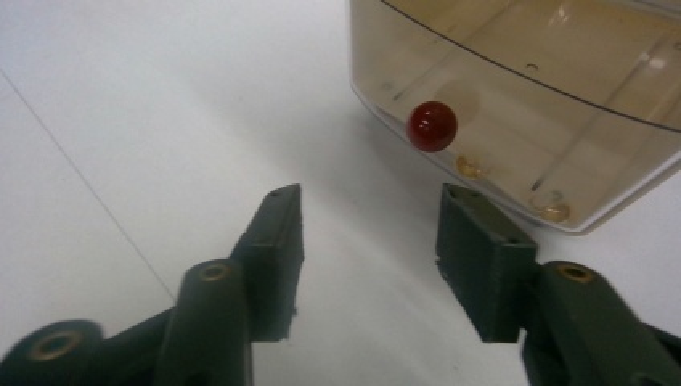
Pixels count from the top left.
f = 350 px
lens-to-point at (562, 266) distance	69 mm
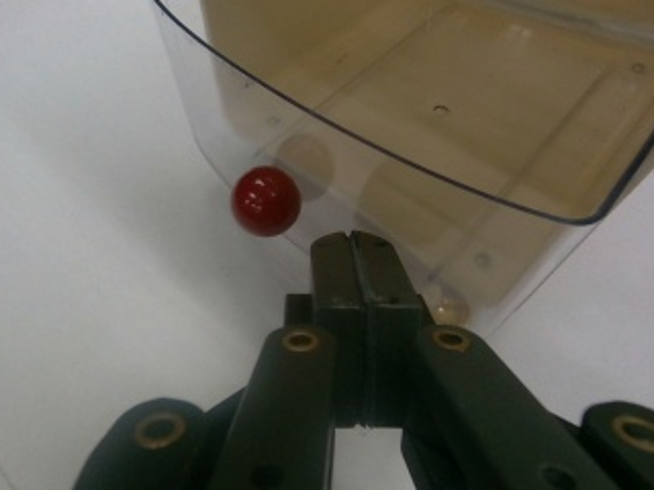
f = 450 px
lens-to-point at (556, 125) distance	170 mm
